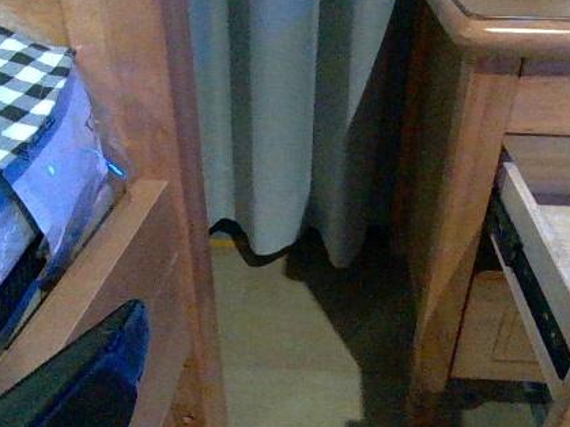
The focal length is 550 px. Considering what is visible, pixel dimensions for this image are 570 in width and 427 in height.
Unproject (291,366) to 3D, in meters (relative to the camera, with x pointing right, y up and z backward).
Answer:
(0.010, -0.209, -0.743)

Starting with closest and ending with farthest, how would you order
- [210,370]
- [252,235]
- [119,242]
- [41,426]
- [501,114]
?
[41,426] < [119,242] < [501,114] < [210,370] < [252,235]

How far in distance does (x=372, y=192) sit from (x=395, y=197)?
9.4cm

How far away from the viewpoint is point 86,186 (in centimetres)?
29.5

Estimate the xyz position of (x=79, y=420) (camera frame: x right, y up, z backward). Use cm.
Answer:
(-3.0, -3.0, -8.0)

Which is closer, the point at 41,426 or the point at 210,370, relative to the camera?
the point at 41,426

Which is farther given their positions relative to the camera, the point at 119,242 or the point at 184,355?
the point at 184,355

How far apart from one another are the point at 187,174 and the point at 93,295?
151mm

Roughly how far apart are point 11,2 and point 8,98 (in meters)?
0.09

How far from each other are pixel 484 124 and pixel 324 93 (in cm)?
39.9

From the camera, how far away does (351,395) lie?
2.304ft

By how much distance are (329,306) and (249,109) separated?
323mm

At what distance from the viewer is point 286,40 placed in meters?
0.71

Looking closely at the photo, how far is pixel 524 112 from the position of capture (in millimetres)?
412

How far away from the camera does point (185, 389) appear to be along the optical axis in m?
0.49

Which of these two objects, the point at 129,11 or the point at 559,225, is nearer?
the point at 129,11

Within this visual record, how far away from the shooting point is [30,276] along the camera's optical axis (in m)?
0.26

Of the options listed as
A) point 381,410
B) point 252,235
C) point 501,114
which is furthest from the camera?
point 252,235

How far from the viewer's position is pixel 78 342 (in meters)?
0.09

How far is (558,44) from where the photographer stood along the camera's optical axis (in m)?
0.36

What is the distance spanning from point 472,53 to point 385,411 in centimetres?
47.0

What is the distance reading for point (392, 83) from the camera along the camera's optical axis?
78.2 cm

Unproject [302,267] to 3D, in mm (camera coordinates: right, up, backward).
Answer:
(31, -92, -933)
